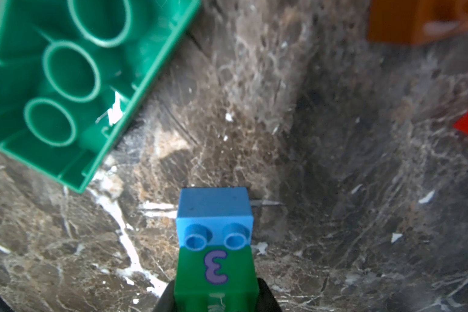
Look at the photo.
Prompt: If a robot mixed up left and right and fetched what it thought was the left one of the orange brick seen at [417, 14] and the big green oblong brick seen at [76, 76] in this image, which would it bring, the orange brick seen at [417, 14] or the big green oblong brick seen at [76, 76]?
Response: The orange brick.

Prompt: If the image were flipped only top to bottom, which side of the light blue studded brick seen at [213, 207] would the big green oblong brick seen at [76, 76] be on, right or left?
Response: Left.

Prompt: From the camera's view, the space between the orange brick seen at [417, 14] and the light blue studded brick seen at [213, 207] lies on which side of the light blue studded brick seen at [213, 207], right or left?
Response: Right.

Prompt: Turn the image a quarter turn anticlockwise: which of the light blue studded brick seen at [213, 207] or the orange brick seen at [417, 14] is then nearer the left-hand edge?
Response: The orange brick.

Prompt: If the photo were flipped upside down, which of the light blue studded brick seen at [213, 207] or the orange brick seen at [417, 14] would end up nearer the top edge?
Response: The light blue studded brick.

